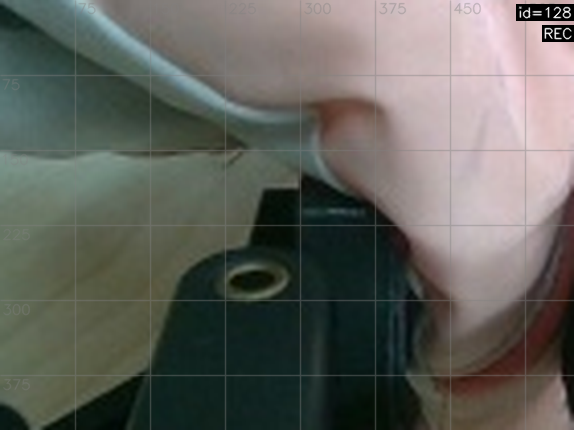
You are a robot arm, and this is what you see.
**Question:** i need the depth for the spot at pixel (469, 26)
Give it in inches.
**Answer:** 3 inches.

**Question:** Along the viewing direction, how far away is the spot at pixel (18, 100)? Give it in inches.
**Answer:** 3 inches.

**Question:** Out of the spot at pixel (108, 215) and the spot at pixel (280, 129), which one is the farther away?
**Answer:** The spot at pixel (108, 215).

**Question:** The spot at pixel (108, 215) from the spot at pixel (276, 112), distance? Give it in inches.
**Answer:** 6 inches.

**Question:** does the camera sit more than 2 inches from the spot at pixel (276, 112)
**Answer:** Yep.

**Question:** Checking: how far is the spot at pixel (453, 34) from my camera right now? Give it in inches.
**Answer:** 3 inches.

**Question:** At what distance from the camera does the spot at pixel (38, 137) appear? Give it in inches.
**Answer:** 4 inches.

